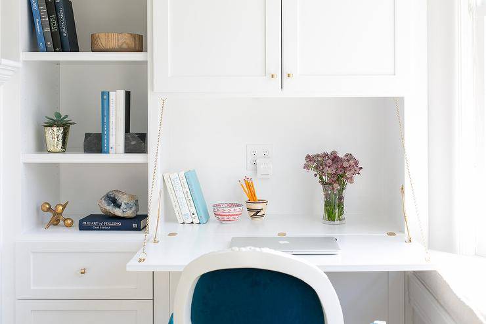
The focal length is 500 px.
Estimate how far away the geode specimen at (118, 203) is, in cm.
201.8
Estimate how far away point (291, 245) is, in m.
1.723
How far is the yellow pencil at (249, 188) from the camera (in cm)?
215.0
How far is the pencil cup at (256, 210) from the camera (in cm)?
211.7
